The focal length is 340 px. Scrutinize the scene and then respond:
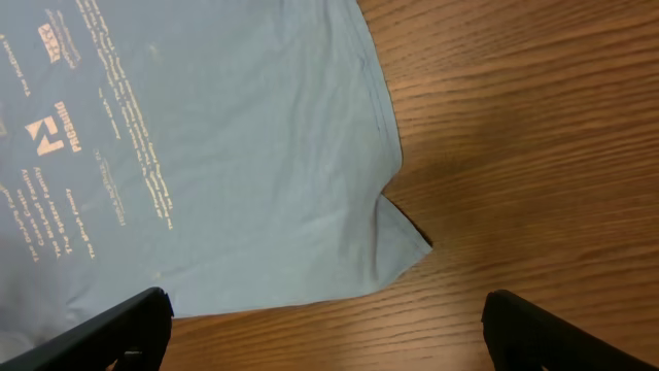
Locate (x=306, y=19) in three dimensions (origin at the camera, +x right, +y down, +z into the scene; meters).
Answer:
(-0.017, -0.140, 0.283)

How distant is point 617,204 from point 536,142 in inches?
2.93

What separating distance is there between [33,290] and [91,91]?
283 millimetres

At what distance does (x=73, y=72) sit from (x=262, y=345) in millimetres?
355

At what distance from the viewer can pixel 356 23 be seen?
0.273 meters

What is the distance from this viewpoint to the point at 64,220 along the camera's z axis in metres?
0.396

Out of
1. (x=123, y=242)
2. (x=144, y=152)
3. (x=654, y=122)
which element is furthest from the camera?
(x=123, y=242)

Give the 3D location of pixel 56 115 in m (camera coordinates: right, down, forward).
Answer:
(-0.303, -0.076, 0.371)

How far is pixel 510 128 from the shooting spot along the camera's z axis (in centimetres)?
25.8

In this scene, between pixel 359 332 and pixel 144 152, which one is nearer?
pixel 359 332

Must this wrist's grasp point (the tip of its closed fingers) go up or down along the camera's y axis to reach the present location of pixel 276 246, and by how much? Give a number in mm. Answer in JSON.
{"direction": "down", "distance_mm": 27}

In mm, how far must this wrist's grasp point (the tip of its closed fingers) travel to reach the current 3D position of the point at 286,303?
262

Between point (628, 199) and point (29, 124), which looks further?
point (29, 124)

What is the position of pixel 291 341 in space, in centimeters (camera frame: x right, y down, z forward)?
(-3.6, 16.4, 34.6)

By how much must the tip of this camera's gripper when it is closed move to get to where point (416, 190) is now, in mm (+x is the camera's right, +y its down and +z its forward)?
(77, -30, 191)

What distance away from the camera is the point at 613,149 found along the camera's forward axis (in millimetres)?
244

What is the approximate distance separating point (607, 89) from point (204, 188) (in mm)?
349

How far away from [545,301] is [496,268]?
47 millimetres

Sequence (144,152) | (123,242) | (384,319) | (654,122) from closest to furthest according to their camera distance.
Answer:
(654,122), (384,319), (144,152), (123,242)

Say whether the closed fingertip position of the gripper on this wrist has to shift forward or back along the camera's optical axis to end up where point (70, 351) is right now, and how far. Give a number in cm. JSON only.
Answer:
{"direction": "back", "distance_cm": 3.5}

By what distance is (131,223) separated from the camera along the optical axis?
371 mm

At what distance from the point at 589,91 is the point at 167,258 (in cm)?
41.6

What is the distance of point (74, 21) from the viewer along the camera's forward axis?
0.342 m

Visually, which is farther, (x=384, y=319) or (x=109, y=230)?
(x=109, y=230)

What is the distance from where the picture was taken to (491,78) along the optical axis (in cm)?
25.5

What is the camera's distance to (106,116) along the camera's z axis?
35.4cm

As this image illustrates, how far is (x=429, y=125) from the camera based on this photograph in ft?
0.896
